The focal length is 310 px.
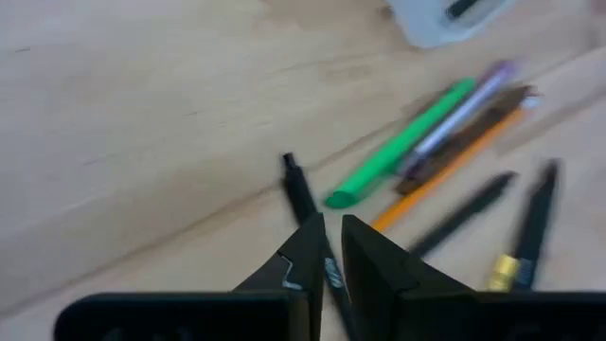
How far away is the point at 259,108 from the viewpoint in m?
0.19

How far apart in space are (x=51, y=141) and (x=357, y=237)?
17.7 centimetres

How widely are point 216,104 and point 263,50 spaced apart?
45mm

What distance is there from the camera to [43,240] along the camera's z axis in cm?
16.6

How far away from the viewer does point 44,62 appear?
0.538ft

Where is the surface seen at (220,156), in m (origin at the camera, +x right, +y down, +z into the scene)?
(-0.052, -0.011, 0.188)

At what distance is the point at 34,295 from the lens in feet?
0.54

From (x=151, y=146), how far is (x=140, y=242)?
0.185 feet

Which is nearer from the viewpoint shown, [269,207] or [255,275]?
[255,275]

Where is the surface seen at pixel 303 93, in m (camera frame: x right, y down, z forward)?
(-0.001, -0.053, 0.200)

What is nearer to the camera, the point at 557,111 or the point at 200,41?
the point at 200,41

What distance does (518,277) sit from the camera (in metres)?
0.25

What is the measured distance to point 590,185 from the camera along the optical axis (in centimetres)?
27.3

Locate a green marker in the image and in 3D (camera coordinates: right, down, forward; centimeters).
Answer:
[402, 142], at (6.9, -2.3, 21.6)

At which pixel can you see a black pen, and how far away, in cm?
[298,193], 19.6 cm

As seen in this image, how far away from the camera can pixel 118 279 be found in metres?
0.17

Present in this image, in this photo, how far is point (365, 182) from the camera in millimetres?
208

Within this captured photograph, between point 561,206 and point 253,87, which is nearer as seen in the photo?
point 253,87

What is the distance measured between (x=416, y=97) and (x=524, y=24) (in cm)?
11.8
